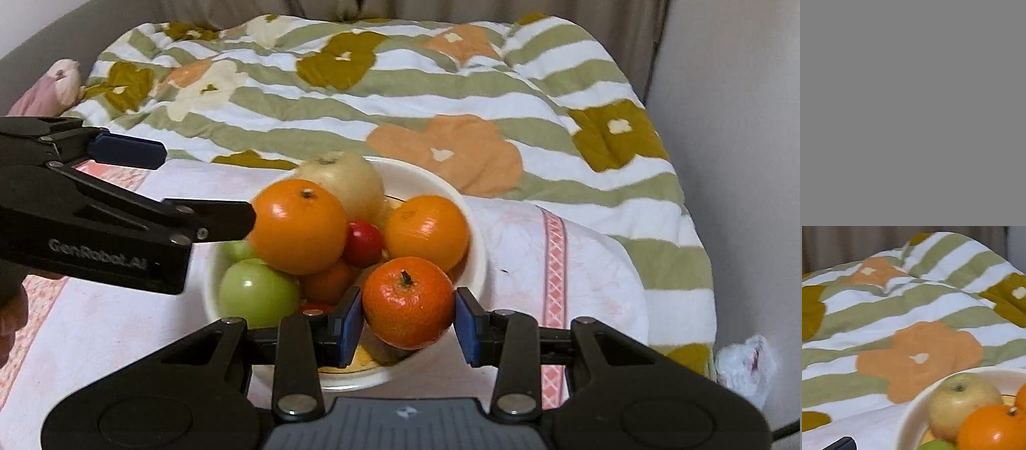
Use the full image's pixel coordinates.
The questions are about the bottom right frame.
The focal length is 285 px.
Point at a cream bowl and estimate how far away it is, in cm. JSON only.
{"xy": [909, 416], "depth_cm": 26.5}
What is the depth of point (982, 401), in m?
0.235
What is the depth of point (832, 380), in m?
0.594
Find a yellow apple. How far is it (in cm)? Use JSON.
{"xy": [962, 404], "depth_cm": 23.3}
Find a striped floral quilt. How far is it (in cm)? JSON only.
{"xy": [871, 324], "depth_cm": 72.2}
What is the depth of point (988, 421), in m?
0.190
